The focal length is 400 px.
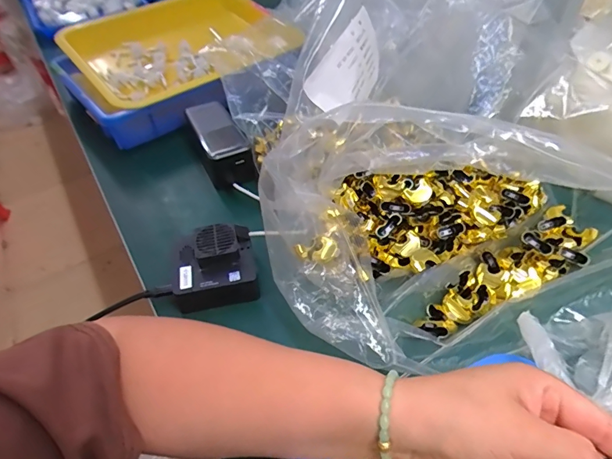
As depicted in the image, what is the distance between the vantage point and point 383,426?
0.229 meters

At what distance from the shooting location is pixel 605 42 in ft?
1.610

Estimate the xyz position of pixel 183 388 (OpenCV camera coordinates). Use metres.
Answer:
(-0.080, 0.104, 0.259)

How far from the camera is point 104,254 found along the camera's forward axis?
1.365m

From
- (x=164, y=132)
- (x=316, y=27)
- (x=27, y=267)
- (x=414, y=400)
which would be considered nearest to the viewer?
(x=414, y=400)

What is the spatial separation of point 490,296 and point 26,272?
1.415 meters

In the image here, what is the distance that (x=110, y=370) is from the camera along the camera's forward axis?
0.260m

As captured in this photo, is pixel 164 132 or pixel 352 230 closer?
pixel 352 230

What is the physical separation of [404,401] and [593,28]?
0.517m

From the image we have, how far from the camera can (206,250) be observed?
376 millimetres

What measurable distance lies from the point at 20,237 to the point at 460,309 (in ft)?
5.069

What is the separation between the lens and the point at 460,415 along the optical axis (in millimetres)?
220

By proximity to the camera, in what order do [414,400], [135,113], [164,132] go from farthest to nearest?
[164,132] → [135,113] → [414,400]

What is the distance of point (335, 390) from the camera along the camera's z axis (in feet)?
0.803

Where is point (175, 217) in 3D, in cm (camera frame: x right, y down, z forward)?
(-15.2, -1.4, 46.2)

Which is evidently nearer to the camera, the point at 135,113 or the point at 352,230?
the point at 352,230

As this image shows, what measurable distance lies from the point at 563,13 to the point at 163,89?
0.480 meters

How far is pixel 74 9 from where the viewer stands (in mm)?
915

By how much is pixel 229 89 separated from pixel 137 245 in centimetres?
24.3

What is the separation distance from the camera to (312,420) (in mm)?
240

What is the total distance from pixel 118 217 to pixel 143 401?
1.032 ft

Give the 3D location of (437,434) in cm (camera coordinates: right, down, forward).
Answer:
(7.0, 11.1, 21.9)

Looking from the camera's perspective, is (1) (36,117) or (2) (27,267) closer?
(2) (27,267)
